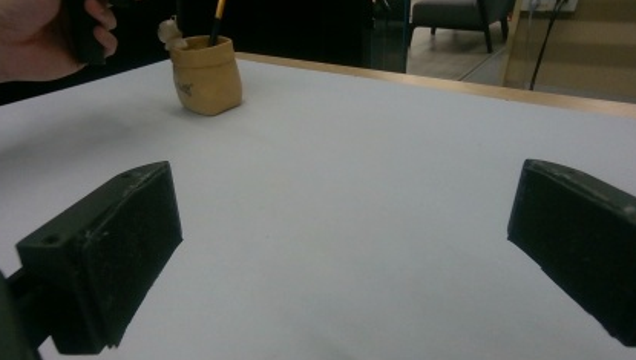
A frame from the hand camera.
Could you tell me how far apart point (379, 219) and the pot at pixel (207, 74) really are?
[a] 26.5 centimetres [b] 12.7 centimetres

[a] 26.5 centimetres

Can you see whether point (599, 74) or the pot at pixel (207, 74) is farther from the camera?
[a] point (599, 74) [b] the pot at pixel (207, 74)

[a] point (599, 74)

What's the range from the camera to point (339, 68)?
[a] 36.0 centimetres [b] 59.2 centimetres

[b] 59.2 centimetres

